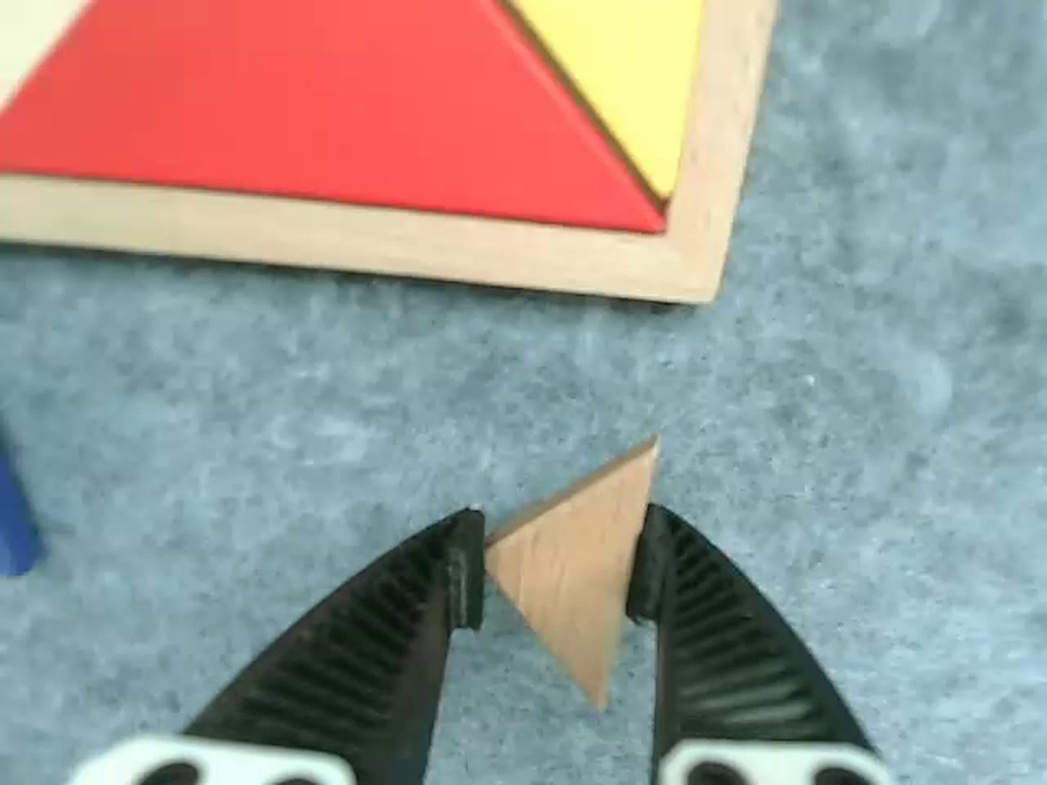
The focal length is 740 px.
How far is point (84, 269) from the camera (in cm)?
11.5
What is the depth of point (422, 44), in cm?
9.3
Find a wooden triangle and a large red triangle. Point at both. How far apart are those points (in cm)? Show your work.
Wooden triangle: at (561, 560), depth ≈ 12.1 cm
Large red triangle: at (419, 105), depth ≈ 9.7 cm
Difference in the image plane ≈ 6.8 cm
Depth difference = 12.1 - 9.7 = 2.4 cm
Distance = √(difference in the image plane² + depth difference²) = √(6.8² + 2.4²) = 7.2 cm
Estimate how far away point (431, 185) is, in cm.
10.1
